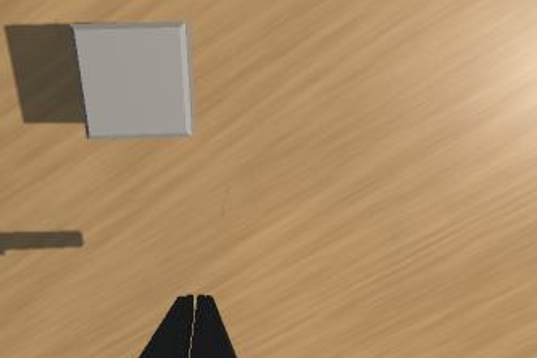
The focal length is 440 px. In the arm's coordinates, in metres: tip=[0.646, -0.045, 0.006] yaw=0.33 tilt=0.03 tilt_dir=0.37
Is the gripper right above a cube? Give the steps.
Cube: pixel (134, 79)
Where the gripper would land: (201, 235)
Offset right in the picture ≈ -0.014 m
Offset up in the picture ≈ 0.055 m
Picture right, in the arm's axes = (cos(yaw), sin(yaw)) = (cos(0.33), sin(0.33)) = (0.946, 0.324)
Picture up, in the arm's axes = (-sin(yaw), cos(yaw)) = (-0.324, 0.946)
Move = offset right × picture right + offset up × picture up = -0.014 × (0.946, 0.324) + 0.055 × (-0.324, 0.946) = (-0.031, 0.047) m
Target = tip + move = (0.646, -0.045) + (-0.031, 0.047) = (0.615, 0.002) m
Distance to move = √((-0.031)² + 0.047²) = 0.056 m
Lined up (within 0.02 m)? 0.056 ≥ 0.02, so no
